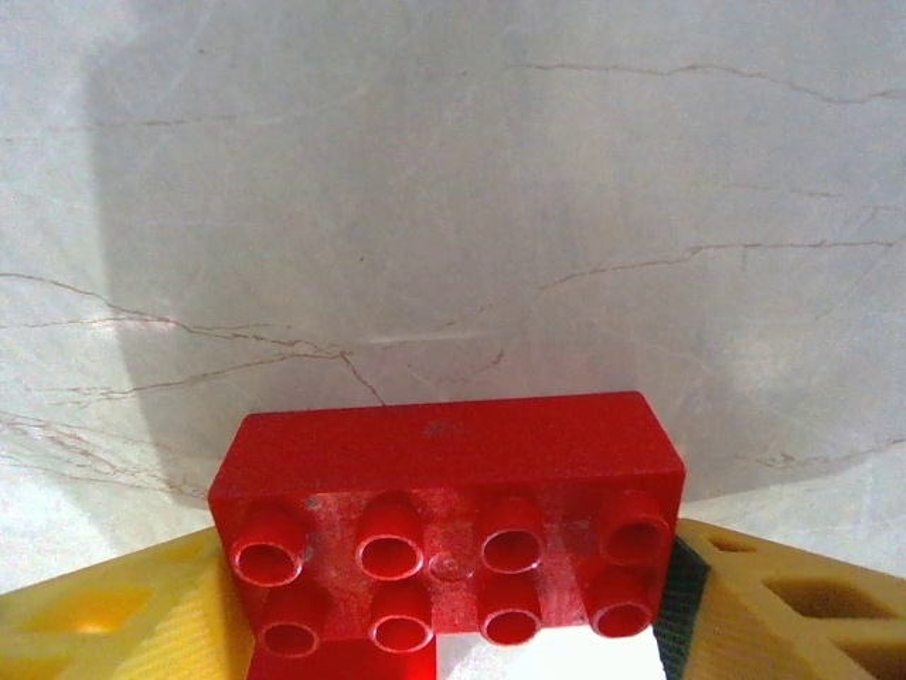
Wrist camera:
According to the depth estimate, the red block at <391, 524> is 7.2 cm from the camera.
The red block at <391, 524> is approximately 3.6 cm in width.
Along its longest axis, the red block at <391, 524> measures 6.3 cm.
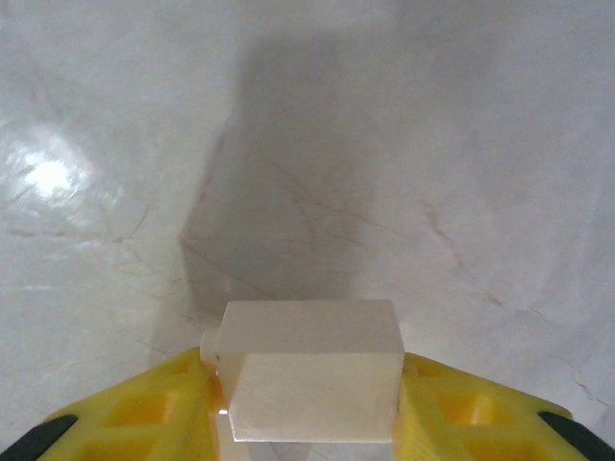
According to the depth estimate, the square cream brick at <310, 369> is 7.9 cm from the camera.
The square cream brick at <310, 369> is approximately 3.8 cm in width.
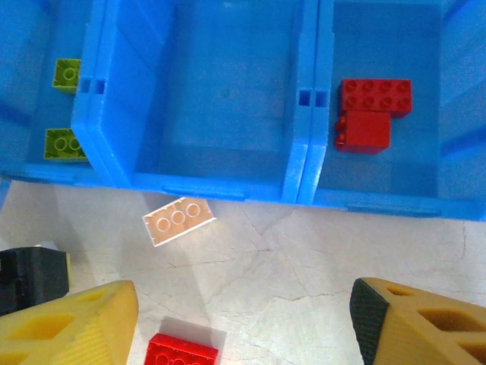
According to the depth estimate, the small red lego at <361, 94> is 28.3 cm from the camera.
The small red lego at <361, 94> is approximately 3.1 cm in width.
